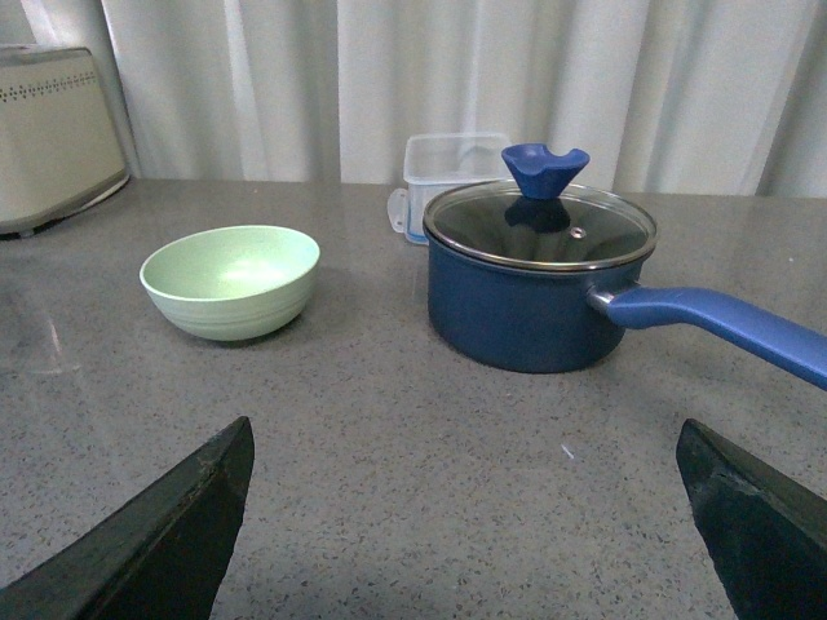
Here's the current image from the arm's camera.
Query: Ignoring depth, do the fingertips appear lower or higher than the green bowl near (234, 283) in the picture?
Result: Lower
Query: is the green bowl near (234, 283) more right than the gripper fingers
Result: No
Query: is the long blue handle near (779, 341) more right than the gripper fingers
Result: Yes
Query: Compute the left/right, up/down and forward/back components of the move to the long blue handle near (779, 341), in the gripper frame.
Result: Right by 157 millimeters, down by 56 millimeters and forward by 119 millimeters
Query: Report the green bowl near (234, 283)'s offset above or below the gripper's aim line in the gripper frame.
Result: Down by 129 millimeters
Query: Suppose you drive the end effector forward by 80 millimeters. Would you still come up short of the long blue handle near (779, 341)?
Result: Yes
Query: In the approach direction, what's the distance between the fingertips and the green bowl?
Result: 324 millimeters
